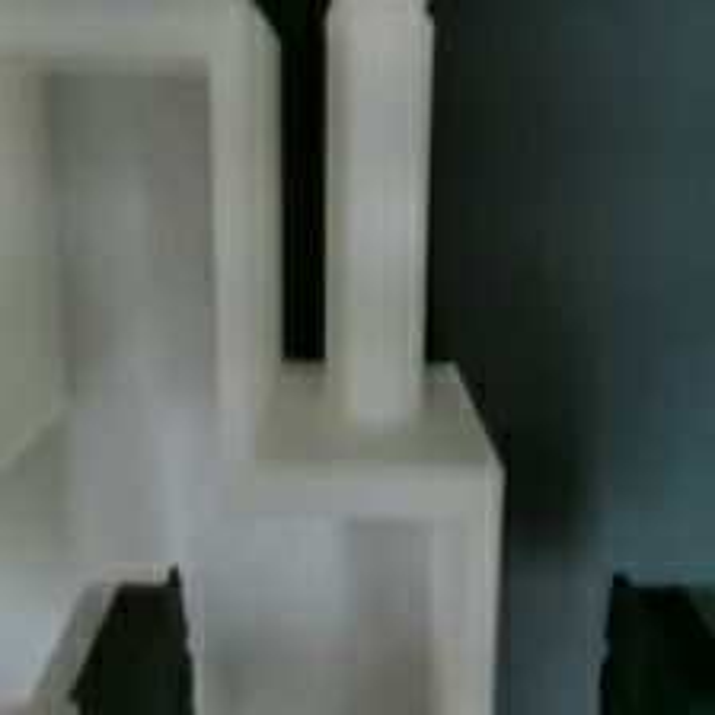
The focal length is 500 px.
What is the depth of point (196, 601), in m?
0.092
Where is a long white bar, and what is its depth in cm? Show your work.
Location: (378, 52)
Endpoints: (330, 213), (426, 213)
Size in the image = 426 − 330 = 96 px
Real size ≈ 1.3 cm
Distance from the camera = focal length × real size / size in the image = 500 × 1.3 / 96 = 6.8 cm
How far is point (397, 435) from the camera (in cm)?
6.7
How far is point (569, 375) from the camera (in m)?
0.092
